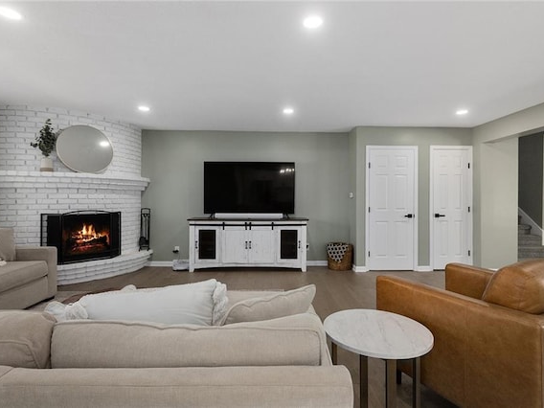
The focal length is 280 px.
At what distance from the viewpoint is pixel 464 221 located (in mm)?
4656

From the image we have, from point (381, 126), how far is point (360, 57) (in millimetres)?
2459

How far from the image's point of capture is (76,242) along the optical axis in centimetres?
415

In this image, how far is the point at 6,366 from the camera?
80cm

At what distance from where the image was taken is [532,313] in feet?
4.13

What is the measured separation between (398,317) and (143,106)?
3.82 m

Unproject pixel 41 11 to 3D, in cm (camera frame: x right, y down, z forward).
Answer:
(-154, -129, 193)

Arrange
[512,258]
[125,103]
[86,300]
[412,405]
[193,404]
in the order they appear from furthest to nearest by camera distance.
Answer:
[512,258] → [125,103] → [412,405] → [86,300] → [193,404]

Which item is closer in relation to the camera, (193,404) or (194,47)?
(193,404)

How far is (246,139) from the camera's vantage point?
5.12m

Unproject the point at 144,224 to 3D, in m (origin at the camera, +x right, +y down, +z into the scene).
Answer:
(-2.27, 0.36, 5.09)

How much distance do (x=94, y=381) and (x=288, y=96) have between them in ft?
10.5

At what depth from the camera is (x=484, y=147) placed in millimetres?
4490

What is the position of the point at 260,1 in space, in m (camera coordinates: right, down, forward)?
(-0.07, -1.27, 1.77)

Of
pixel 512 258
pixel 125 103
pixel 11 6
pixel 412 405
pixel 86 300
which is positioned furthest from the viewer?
pixel 512 258

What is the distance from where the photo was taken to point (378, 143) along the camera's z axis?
4.65 m

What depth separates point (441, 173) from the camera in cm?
466

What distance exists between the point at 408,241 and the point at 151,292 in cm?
447

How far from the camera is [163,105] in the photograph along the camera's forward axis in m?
3.74

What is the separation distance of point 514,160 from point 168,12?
5382 millimetres

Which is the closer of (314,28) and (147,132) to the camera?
(314,28)

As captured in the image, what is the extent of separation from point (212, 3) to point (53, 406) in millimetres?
2083

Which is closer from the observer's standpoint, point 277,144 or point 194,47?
point 194,47
